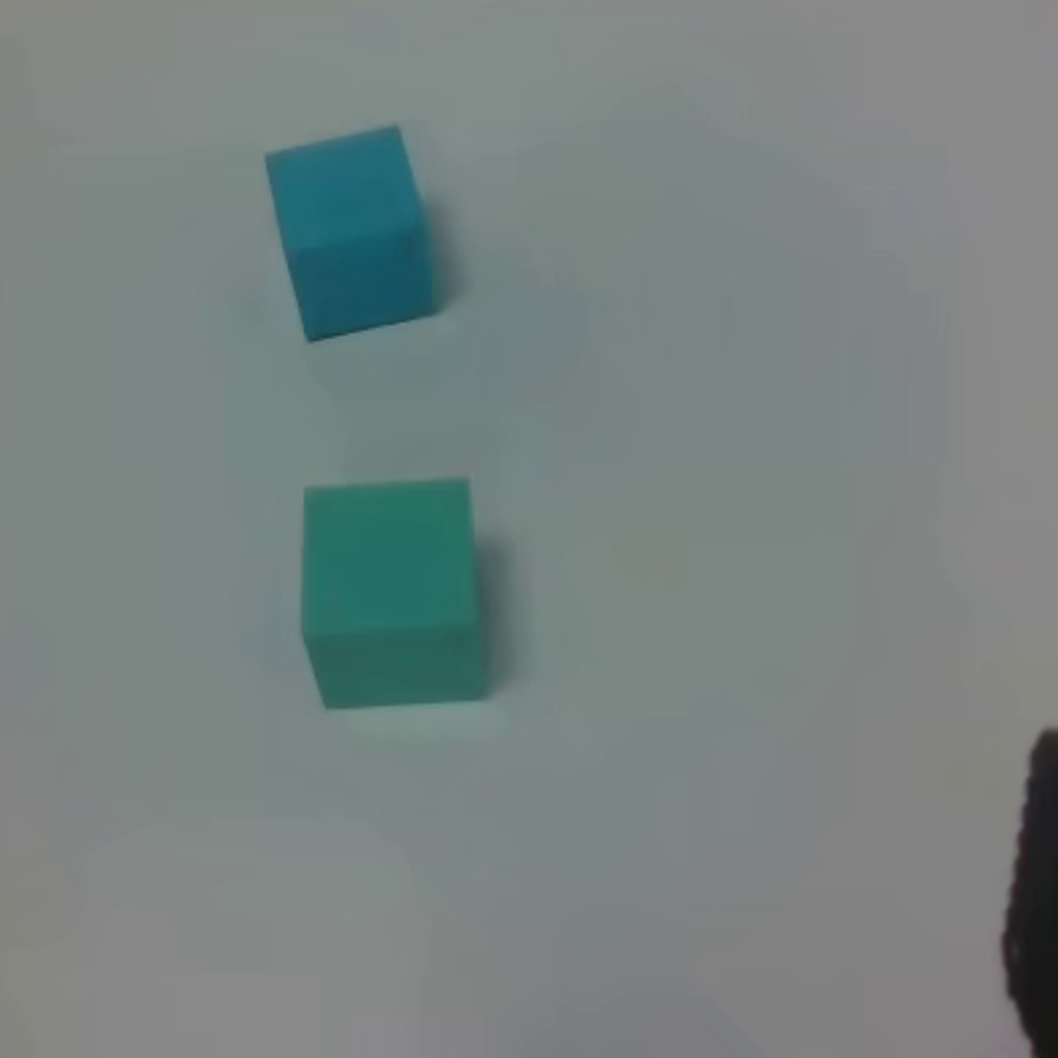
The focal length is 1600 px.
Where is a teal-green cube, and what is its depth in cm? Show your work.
Pixel: (398, 592)
Opposite edges: (384, 483), (400, 704)
Apparent size = √((400 − 384)² + (704 − 483)²) = 222 px
Physical size ≈ 5.4 cm
Distance = focal length × physical size ÷ apparent size = 1600 × 5.4 ÷ 222 = 38.9 cm
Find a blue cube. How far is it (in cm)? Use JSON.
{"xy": [347, 227], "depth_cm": 44.1}
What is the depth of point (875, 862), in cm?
36.1
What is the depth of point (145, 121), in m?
0.547
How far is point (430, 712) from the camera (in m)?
0.397
